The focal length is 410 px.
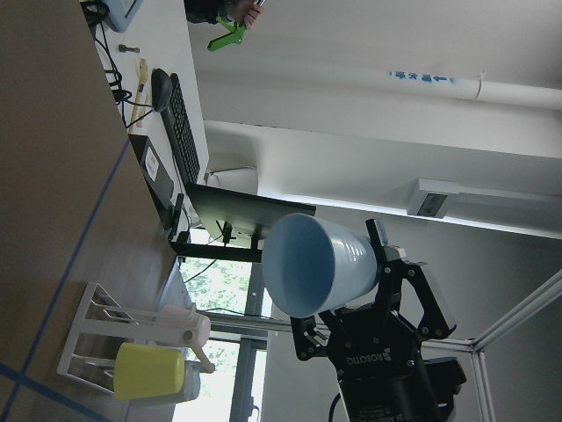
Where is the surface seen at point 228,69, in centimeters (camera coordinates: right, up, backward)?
(-31.8, 86.8, -247.2)

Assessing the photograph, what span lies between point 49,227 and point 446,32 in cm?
258.8

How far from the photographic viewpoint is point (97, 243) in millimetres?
637

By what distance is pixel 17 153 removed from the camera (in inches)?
17.16

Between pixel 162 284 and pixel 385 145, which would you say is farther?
pixel 385 145

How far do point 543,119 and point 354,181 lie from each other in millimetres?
1160

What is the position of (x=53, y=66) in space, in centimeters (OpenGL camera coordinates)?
(-26.9, 17.3, -47.9)

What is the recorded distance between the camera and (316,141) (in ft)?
7.84

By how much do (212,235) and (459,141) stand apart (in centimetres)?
165.9

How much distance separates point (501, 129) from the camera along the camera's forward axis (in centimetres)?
236.0

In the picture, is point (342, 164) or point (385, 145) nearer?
point (385, 145)

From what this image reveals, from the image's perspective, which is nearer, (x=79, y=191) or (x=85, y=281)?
(x=79, y=191)

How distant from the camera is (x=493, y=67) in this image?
2601 millimetres

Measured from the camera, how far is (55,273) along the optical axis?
533 millimetres

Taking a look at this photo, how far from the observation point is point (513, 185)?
8.209ft

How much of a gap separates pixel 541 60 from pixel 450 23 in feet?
2.13

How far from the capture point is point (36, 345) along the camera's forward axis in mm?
506

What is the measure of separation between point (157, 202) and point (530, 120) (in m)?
2.31

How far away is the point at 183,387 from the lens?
62.8 cm

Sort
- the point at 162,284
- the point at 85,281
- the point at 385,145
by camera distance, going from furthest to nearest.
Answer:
1. the point at 385,145
2. the point at 162,284
3. the point at 85,281

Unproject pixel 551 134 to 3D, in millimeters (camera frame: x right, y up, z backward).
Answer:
(1570, 455, -2360)

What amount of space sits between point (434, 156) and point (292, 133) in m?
0.83

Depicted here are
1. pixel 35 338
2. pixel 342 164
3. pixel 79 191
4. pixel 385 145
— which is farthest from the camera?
pixel 342 164
